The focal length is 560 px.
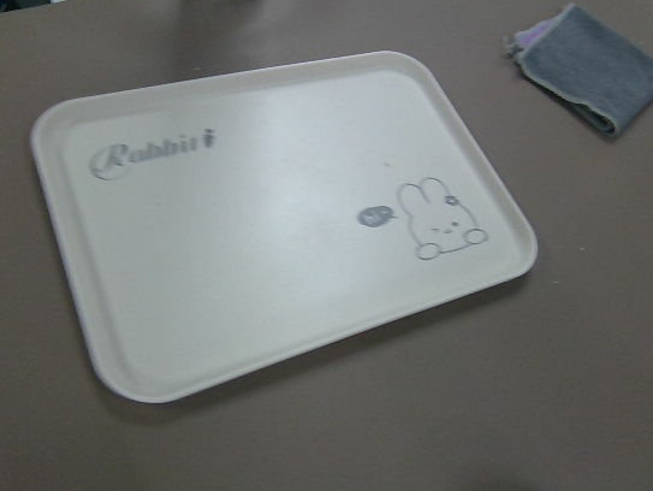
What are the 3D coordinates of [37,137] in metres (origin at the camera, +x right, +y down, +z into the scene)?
(-0.195, -0.073, 0.386)

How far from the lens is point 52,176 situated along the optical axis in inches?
14.68

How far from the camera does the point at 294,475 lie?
31.0 centimetres

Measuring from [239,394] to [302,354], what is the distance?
1.74 inches

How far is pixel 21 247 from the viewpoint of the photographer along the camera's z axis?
0.350 meters

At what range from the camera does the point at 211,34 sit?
0.462m

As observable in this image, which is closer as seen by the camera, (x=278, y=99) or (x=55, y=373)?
(x=55, y=373)

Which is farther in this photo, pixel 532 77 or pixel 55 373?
pixel 532 77

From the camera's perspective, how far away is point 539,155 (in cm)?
45.8

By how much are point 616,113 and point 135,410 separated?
44.6 centimetres

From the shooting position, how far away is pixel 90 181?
377 millimetres

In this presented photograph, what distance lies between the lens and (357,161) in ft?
1.387

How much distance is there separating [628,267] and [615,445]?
0.139m

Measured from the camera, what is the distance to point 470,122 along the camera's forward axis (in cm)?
46.3

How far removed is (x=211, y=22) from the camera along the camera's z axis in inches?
18.47

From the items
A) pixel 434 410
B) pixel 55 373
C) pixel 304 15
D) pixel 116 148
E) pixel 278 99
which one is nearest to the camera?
pixel 55 373

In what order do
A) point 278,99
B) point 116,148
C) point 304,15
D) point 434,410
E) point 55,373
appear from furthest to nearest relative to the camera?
1. point 304,15
2. point 278,99
3. point 116,148
4. point 434,410
5. point 55,373

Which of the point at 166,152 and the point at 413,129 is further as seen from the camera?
the point at 413,129

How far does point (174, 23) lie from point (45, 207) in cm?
19.2

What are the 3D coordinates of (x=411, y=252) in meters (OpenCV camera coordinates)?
(0.060, 0.005, 0.391)

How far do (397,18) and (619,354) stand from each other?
341 millimetres

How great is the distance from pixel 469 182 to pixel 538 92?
135 mm

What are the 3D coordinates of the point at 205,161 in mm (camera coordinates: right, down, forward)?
(-86, -59, 401)
